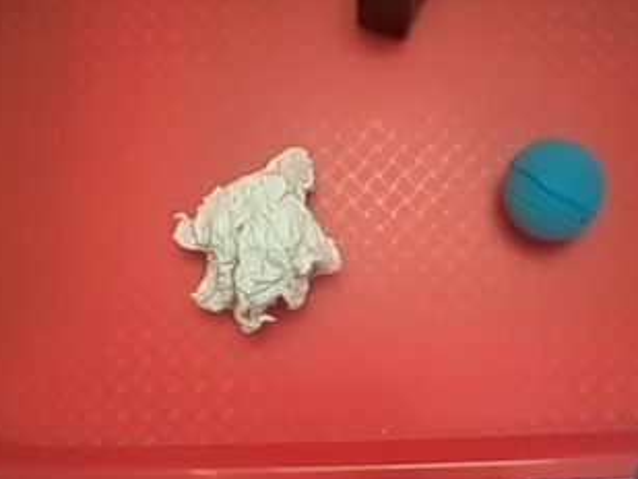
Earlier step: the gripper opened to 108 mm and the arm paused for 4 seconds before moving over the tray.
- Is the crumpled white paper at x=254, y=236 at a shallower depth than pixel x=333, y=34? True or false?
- true
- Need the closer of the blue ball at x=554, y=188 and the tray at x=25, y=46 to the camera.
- the blue ball
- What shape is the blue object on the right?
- The blue object is round, like a ball.
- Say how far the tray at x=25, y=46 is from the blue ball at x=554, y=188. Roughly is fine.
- about 233 mm
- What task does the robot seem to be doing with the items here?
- Picking up or sorting objects
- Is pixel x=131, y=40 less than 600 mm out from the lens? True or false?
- true
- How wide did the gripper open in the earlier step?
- The gripper opened to 108 mm.
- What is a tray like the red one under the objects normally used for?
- Holding or carrying items
